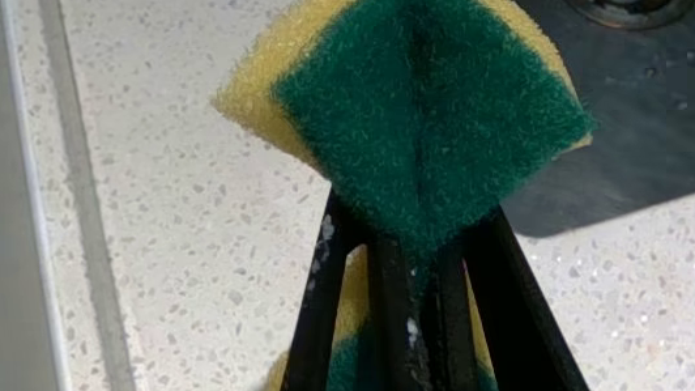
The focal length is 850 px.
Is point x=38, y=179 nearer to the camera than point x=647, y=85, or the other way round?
Point x=38, y=179

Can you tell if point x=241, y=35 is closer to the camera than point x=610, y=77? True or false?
True

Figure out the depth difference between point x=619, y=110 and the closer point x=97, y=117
28.0 cm

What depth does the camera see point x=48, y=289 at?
28.6 cm

